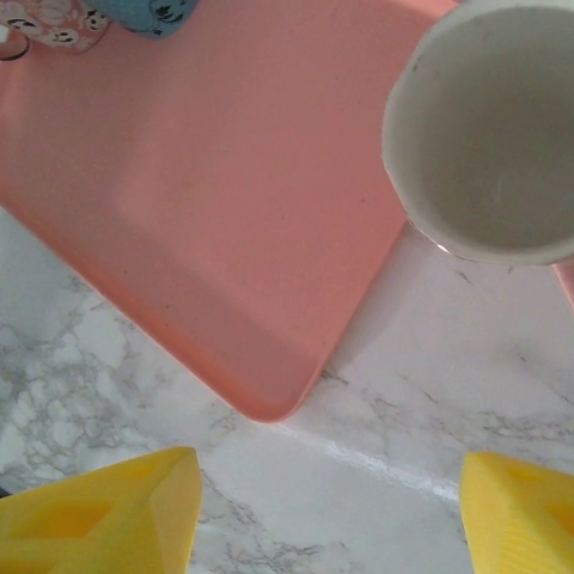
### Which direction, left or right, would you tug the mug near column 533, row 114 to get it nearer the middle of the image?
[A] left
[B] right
[A] left

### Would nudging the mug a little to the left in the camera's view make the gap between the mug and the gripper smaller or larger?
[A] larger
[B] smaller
[B] smaller

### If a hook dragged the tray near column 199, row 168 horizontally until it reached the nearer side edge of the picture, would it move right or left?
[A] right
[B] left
[B] left

